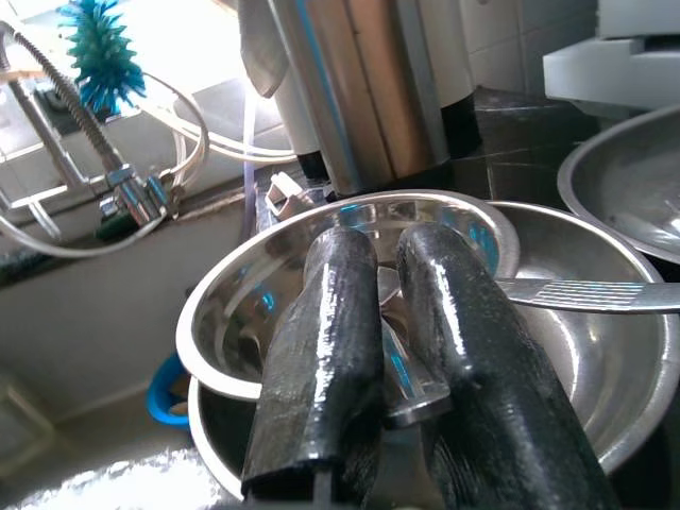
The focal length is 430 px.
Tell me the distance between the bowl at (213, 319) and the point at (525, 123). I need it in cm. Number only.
34.2
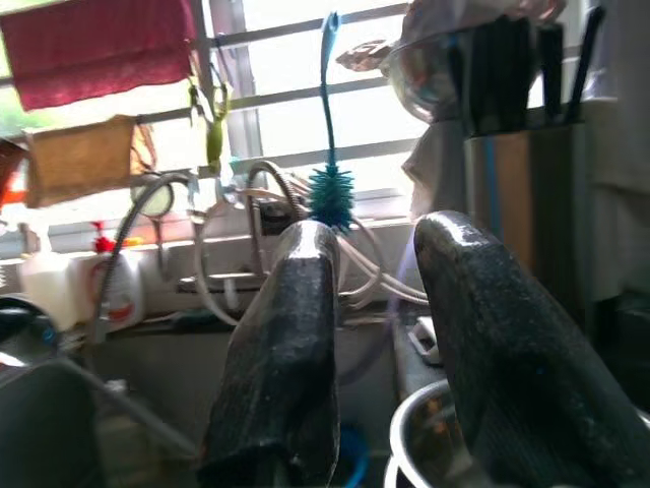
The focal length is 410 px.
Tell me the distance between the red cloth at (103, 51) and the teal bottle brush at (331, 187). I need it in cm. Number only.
48.7
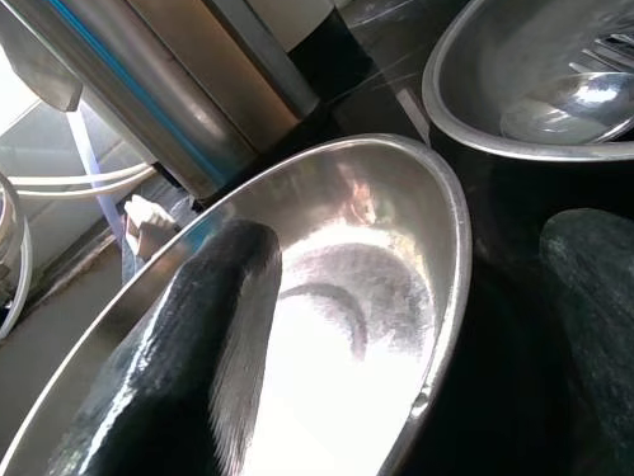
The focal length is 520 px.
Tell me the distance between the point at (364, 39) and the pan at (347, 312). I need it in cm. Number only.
27.4
